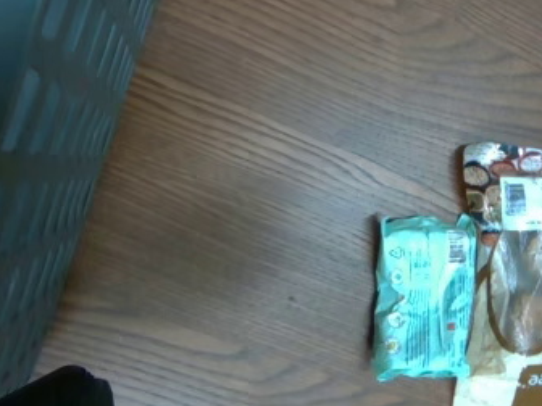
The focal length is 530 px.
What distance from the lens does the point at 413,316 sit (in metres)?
0.366

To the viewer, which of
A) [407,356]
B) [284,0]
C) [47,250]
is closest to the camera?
[47,250]

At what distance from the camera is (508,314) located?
368 mm

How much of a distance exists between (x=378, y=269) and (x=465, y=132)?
0.127m

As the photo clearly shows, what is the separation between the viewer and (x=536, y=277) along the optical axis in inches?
14.40

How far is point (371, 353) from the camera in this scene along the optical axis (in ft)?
1.291

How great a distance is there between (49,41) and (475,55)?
31.9cm

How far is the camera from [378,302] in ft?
1.238

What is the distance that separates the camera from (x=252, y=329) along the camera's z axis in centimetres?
38.9

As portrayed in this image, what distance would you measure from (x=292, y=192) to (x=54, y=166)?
19.0cm

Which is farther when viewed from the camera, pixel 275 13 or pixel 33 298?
pixel 275 13

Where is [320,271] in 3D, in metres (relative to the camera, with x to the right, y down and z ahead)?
(0.037, 0.051, 0.390)

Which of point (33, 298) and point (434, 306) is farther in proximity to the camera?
point (434, 306)

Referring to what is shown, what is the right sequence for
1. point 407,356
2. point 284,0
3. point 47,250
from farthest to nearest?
point 284,0
point 407,356
point 47,250

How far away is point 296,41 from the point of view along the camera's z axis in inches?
15.07

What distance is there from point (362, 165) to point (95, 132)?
0.608 feet

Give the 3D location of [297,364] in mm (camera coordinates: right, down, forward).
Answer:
(21, 121, 392)

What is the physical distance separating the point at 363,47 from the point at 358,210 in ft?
0.397

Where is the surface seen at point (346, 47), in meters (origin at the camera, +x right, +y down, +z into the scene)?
(0.056, -0.114, 0.384)

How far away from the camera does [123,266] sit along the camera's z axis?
384 mm

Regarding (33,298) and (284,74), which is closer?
(33,298)

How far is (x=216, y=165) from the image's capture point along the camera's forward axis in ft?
1.259

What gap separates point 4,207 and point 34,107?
0.108 ft
